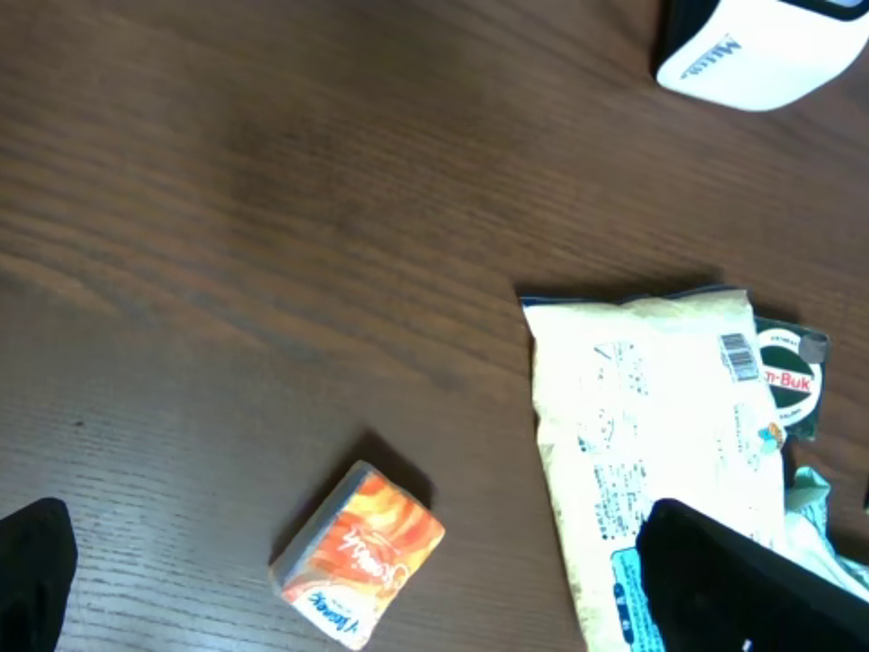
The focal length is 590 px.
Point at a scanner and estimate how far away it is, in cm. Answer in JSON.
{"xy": [763, 44], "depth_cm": 29.5}
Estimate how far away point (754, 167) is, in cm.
35.4
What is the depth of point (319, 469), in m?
0.303
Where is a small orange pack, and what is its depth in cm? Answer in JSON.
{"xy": [361, 555], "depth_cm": 27.5}
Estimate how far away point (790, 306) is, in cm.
35.9
